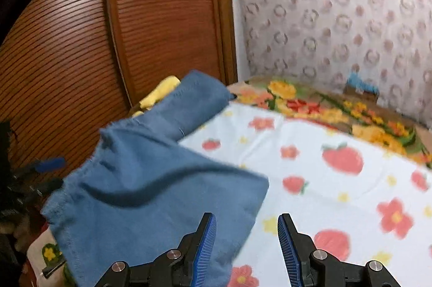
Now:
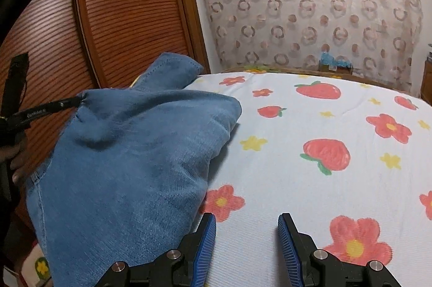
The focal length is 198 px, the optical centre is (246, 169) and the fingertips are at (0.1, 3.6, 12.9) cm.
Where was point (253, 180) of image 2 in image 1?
[268, 265]
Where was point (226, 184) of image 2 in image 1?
[247, 265]
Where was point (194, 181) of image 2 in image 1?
[224, 270]
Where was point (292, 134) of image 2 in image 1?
[309, 218]
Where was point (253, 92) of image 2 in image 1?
[281, 150]
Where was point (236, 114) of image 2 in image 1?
[263, 197]
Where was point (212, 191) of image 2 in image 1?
[235, 268]
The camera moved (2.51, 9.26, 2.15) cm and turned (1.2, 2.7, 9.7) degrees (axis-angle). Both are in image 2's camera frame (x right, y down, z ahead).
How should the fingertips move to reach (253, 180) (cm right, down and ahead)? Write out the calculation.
Same point in image 1: (268, 265)
Lens distortion: too large to triangulate
Estimated depth ≈ 17.3 cm
Right of the camera = (x − centre x) × depth / focal length = (253 − 246) × 17.3 / 198 = 0.6 cm
Down from the camera = (y − centre y) × depth / focal length = (180 − 169) × 17.3 / 198 = 1.0 cm
From the fingertips = (right, down, depth) − fingertips = (0.6, 1.0, 17.3) − (0.1, 3.6, 12.9) = (0.5, -2.6, 4.4) cm
If I closed now, would that point be between the fingertips? no
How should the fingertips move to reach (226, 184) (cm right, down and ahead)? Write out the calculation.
Same point in image 1: (247, 265)
Lens distortion: too large to triangulate
Estimated depth ≈ 17.4 cm
Right of the camera = (x − centre x) × depth / focal length = (226 − 246) × 17.4 / 198 = -1.8 cm
Down from the camera = (y − centre y) × depth / focal length = (184 − 169) × 17.4 / 198 = 1.3 cm
From the fingertips = (right, down, depth) − fingertips = (-1.8, 1.3, 17.4) − (0.1, 3.6, 12.9) = (-1.9, -2.3, 4.5) cm
If I closed now, would that point be between the fingertips? no
